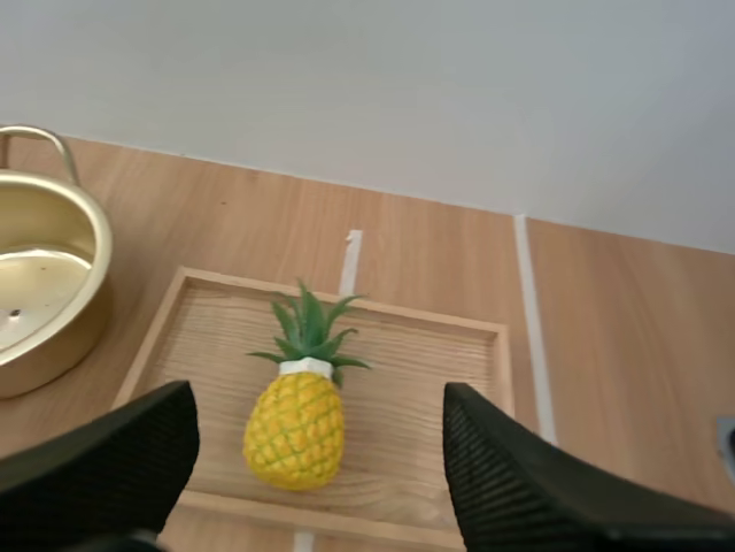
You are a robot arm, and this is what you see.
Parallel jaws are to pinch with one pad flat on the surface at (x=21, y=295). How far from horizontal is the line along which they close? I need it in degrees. around 85 degrees
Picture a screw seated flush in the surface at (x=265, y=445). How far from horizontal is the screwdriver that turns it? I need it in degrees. around 54 degrees
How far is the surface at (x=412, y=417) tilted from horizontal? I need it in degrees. around 0 degrees
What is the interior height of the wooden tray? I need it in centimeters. around 1.6 cm
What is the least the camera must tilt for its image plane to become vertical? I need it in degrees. around 53 degrees
